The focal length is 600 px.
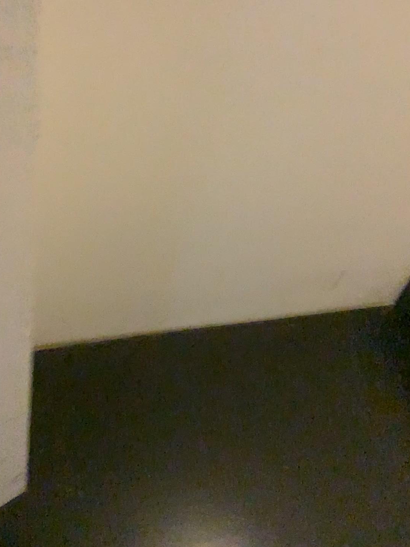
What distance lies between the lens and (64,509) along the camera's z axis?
1253 mm

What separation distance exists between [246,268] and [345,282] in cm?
36

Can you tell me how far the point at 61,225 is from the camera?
1.25 meters

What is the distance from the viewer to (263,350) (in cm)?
169

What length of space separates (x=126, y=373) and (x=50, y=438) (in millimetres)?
264

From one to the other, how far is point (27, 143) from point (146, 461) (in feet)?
3.01

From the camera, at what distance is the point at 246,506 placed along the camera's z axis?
1351 mm

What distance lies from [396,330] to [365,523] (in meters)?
0.67

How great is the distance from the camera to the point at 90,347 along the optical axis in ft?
5.11

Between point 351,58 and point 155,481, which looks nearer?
point 351,58

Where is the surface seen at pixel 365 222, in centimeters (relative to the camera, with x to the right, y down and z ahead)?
(42, -13, 158)

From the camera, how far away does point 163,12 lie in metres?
1.00

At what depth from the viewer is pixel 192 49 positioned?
106 centimetres

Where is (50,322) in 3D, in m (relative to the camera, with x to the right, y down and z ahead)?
(-0.38, 0.12, 1.46)

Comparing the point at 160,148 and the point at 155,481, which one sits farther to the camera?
the point at 155,481

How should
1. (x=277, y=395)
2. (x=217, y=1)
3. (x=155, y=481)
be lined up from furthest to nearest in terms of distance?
(x=277, y=395), (x=155, y=481), (x=217, y=1)

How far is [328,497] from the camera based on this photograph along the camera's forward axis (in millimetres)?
1410

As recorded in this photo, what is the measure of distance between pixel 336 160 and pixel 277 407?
0.64 meters

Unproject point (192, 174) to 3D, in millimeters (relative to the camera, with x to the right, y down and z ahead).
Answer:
(-27, -209, 1277)

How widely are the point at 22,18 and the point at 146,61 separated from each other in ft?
1.46

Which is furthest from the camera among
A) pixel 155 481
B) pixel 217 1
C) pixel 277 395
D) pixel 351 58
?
pixel 277 395

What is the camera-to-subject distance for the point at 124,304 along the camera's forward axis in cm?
153

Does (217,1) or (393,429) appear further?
(393,429)
